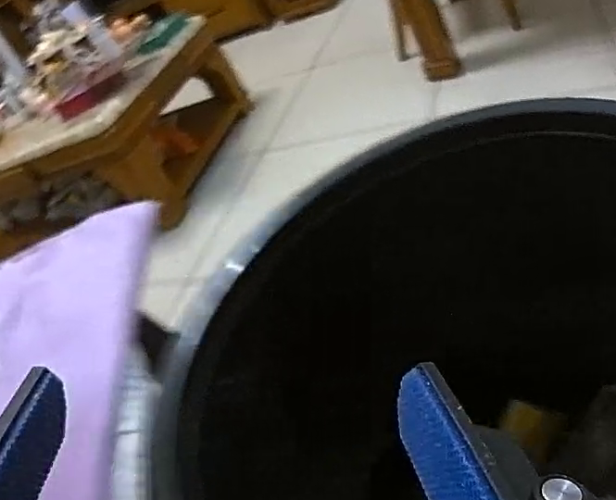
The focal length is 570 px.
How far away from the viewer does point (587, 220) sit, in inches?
Along the camera's viewing axis, point (587, 220) is 11.3 inches out.

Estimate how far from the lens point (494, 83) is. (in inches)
Point (494, 83) has a depth from the camera of 68.6 inches.

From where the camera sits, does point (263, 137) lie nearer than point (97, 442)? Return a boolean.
false

